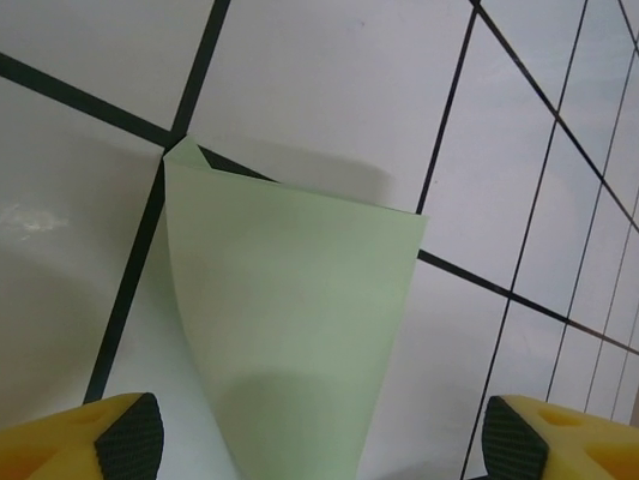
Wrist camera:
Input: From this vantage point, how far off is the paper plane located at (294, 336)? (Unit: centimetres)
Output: 13.4 centimetres, roughly.
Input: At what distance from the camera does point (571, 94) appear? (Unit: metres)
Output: Somewhere near 0.266 metres.
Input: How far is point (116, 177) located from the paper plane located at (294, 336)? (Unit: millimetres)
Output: Roughly 64 millimetres.
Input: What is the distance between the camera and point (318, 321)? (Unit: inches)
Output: 5.5 inches.
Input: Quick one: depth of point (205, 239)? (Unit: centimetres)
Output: Close to 11.4 centimetres.
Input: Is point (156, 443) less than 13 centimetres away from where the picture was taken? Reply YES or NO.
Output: YES
